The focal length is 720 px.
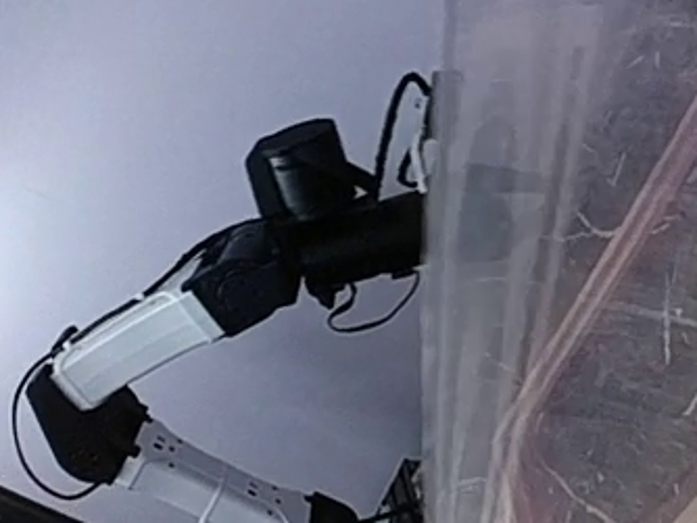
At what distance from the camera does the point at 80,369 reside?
0.60m

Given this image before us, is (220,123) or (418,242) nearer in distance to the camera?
(418,242)

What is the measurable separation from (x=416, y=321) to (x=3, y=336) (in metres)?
0.54

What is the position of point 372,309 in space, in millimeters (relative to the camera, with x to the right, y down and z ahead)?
(30, 60, 893)

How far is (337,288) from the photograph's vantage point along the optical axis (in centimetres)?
54.2

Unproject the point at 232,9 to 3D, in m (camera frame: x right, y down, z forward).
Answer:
(-0.142, -0.296, 0.805)

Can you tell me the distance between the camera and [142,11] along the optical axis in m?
0.80

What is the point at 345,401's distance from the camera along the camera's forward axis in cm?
91.8

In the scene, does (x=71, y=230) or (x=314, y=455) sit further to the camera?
(x=314, y=455)

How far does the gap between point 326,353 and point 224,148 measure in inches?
11.16

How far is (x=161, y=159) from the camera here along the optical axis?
2.743 ft

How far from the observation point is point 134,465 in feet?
2.11

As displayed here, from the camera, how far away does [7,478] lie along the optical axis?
90.9 cm

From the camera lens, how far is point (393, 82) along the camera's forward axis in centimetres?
83.4

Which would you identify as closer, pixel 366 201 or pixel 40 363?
pixel 366 201

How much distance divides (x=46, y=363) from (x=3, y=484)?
0.43 meters

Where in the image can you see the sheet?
(681, 176)

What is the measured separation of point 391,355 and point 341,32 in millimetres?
406
